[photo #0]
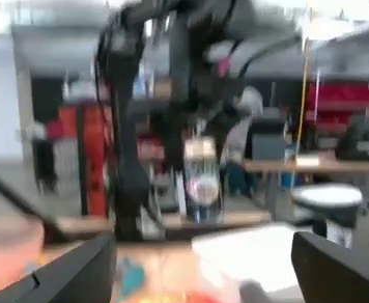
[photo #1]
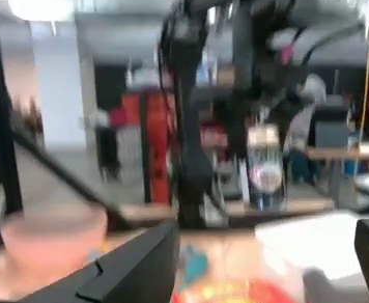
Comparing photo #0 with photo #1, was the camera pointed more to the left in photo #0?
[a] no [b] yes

a

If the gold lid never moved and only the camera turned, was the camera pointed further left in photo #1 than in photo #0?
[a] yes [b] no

a

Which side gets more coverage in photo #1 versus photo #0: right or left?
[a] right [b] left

b

